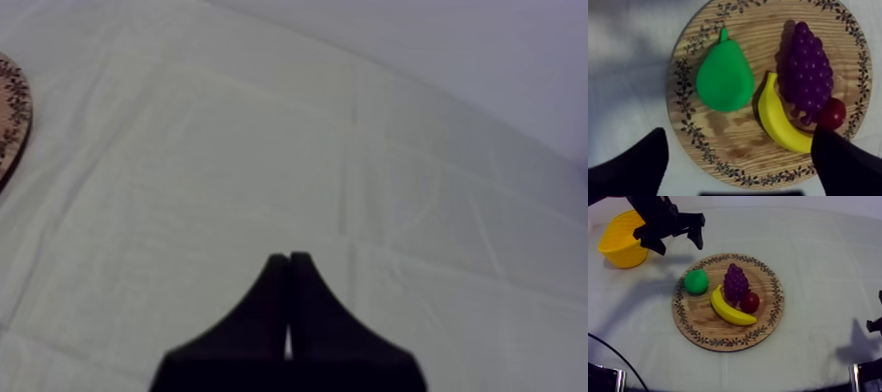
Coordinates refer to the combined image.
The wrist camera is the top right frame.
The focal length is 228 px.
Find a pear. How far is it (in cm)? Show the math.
Position in the image: (724, 78)
Edges: (711, 108), (742, 52)
Apparent size = √((742 − 711)² + (108 − 52)²) = 64 px
Real size ≈ 7.7 cm
Distance = focal length × real size / apparent size = 228 × 7.7 / 64 = 27.4 cm
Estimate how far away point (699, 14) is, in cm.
27.9
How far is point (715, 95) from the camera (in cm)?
26.7
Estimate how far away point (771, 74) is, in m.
0.311
